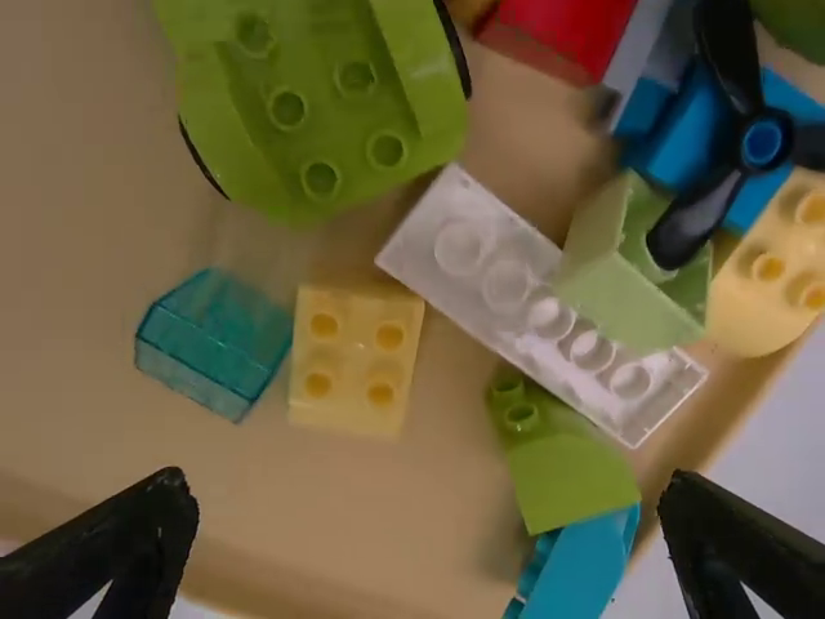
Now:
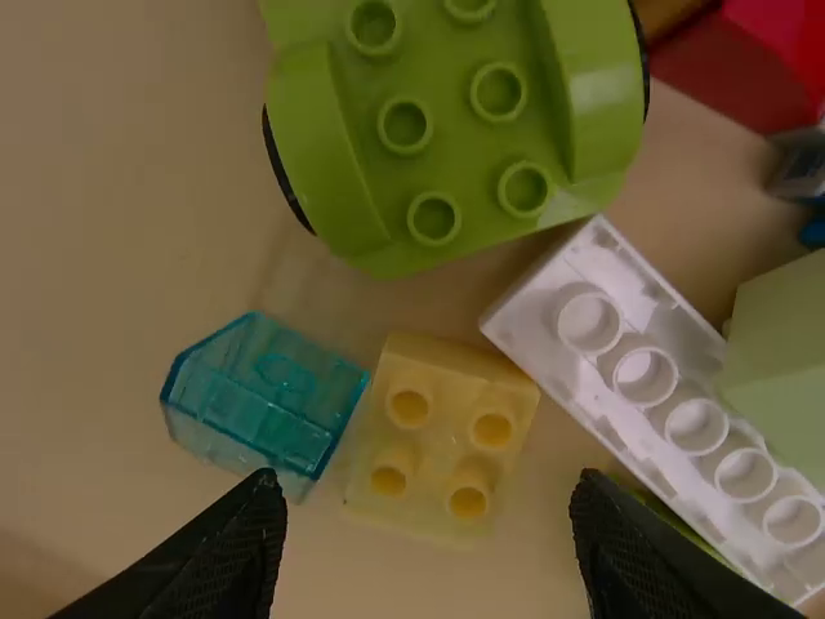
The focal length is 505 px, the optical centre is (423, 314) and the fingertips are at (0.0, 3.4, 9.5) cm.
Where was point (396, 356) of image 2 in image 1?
[309, 290]
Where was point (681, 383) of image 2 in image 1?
[535, 288]
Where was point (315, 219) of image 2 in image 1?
[228, 188]
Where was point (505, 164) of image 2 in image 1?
[369, 133]
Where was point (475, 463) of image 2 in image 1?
[381, 364]
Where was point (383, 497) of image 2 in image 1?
[316, 397]
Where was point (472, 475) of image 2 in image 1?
[381, 374]
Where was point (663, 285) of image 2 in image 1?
[510, 214]
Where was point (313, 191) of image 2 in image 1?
[224, 167]
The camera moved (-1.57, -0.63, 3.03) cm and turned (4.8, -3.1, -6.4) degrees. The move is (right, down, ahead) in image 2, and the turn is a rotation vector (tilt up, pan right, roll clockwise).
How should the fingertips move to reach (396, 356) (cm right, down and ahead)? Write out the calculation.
In image 1: (309, 290)
Lens distortion: small
Corrected for the turn = (309, 290) rotated by (-4.8, 3.1, 6.4) degrees = (338, 321)
Parallax in x = 338 - 396 = -58 px
Pixels from centre = 338 - 423 = -85 px
Depth = (focal length * move right - pixels from centre * move ahead) / parallax = (505 * (-1.57) - (-85) * 3.03) / (-58) = (-792.85 - (-257.55)) / (-58) = -535.3 / (-58) = 9.2 cm
Right of the camera = (x - centre x) * depth / focal length = (396 - 423) * 9.2 / 505 = -0.5 cm
Down from the camera = (y - centre y) * depth / focal length = (356 - 314) * 9.2 / 505 = 0.8 cm
Offset = (right, down, depth) - fingertips = (-0.5, 0.8, 9.2) - (0.0, 3.4, 9.5) = (-0.5, -2.6, -0.3) cm
Between the fingers? no
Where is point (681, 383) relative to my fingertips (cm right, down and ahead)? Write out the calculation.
In image 1: (535, 288)
Lens distortion: small
Corrected for the turn = (535, 288) rotated by (-4.8, 3.1, 6.4) degrees = (564, 345)
Parallax in x = 564 - 681 = -117 px
Pixels from centre = 564 - 423 = 141 px
Depth = (focal length * move right - pixels from centre * move ahead) / parallax = (505 * (-1.57) - 141 * 3.03) / (-117) = (-792.85 - 427.23) / (-117) = -1220.08 / (-117) = 10.4 cm
Right of the camera = (x - centre x) * depth / focal length = (681 - 423) * 10.4 / 505 = 5.3 cm
Down from the camera = (y - centre y) * depth / focal length = (383 - 314) * 10.4 / 505 = 1.4 cm
Offset = (right, down, depth) - fingertips = (5.3, 1.4, 10.4) - (0.0, 3.4, 9.5) = (5.3, -2.0, 0.9) cm
Between the fingers? no
